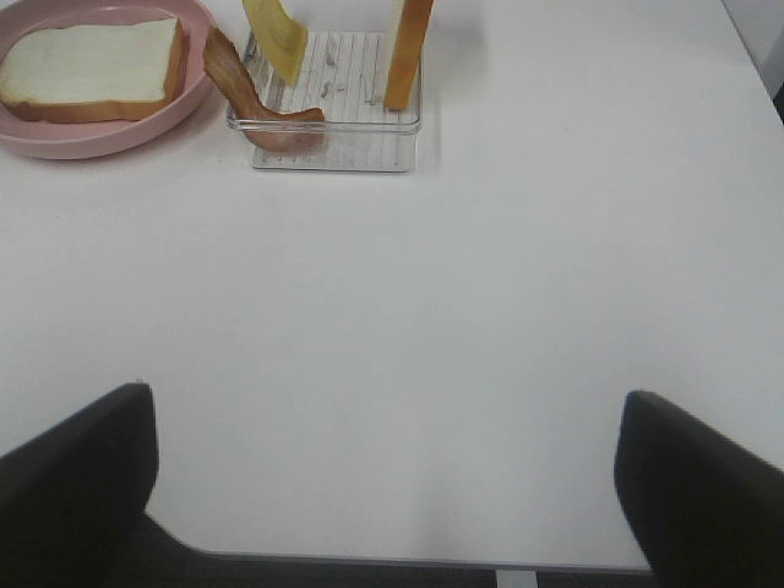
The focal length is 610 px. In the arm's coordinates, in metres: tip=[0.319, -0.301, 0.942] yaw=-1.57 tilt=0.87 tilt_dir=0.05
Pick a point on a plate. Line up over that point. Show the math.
Plate: pixel (44, 140)
Spot straight below the gripper: (406, 541)
Offset right in the picture: about -0.246 m
Offset up in the picture: about 0.260 m
Picture right, in the arm's axes = (cos(yaw), sin(yaw)) = (cos(-1.57), sin(-1.57)) = (0.001, -1.000)
Picture up, in the arm's axes = (-sin(yaw), cos(yaw)) = (1.000, 0.001)
Move = offset right * picture right + offset up * picture up = -0.246 * (0.001, -1.000) + 0.260 * (1.000, 0.001) = (0.260, 0.246) m
New position = tip + move = (0.319, -0.301) + (0.260, 0.246) = (0.579, -0.055) m
Length of the move = sqrt(0.260^2 + 0.246^2) = 0.358 m
Lined up before moving (within 0.02 m)? 0.358 >= 0.02, so no
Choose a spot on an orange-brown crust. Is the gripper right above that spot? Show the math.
Orange-brown crust: pixel (86, 110)
Spot straight below the gripper: (406, 541)
Offset right in the picture: about -0.235 m
Offset up in the picture: about 0.303 m
Picture right, in the arm's axes = (cos(yaw), sin(yaw)) = (cos(-1.57), sin(-1.57)) = (0.001, -1.000)
Picture up, in the arm's axes = (-sin(yaw), cos(yaw)) = (1.000, 0.001)
Move = offset right * picture right + offset up * picture up = -0.235 * (0.001, -1.000) + 0.303 * (1.000, 0.001) = (0.303, 0.235) m
New position = tip + move = (0.319, -0.301) + (0.303, 0.235) = (0.622, -0.066) m
Length of the move = sqrt(0.303^2 + 0.235^2) = 0.383 m
Lined up (within 0.02 m)? 0.383 >= 0.02, so no
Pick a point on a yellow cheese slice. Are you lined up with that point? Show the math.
Yellow cheese slice: pixel (282, 37)
Spot straight below the gripper: (406, 541)
Offset right in the picture: about -0.093 m
Offset up in the picture: about 0.378 m
Picture right, in the arm's axes = (cos(yaw), sin(yaw)) = (cos(-1.57), sin(-1.57)) = (0.001, -1.000)
Picture up, in the arm's axes = (-sin(yaw), cos(yaw)) = (1.000, 0.001)
Move = offset right * picture right + offset up * picture up = -0.093 * (0.001, -1.000) + 0.378 * (1.000, 0.001) = (0.378, 0.093) m
New position = tip + move = (0.319, -0.301) + (0.378, 0.093) = (0.697, -0.208) m
Length of the move = sqrt(0.378^2 + 0.093^2) = 0.389 m
Lined up (within 0.02 m)? 0.389 >= 0.02, so no
